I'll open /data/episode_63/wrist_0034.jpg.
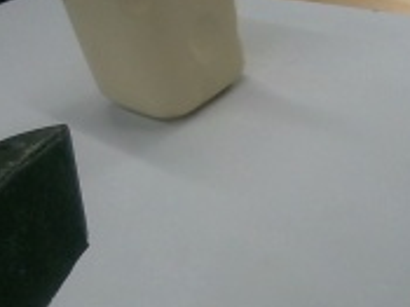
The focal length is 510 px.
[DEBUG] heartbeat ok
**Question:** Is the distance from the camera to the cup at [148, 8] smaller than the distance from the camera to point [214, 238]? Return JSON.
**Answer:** {"answer": false}

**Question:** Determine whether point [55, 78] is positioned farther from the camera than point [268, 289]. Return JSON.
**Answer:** {"answer": true}

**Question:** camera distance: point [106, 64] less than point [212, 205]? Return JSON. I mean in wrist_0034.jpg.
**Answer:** {"answer": false}

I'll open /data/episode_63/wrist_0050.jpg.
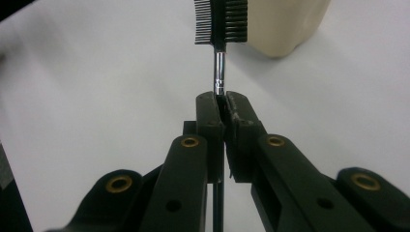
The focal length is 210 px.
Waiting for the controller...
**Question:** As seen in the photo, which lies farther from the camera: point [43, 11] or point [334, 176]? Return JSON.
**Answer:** {"answer": "point [43, 11]"}

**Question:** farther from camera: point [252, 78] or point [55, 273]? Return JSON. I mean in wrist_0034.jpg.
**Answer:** {"answer": "point [252, 78]"}

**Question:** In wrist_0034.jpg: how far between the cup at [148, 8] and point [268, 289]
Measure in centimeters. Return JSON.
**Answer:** {"answer_cm": 16.5}

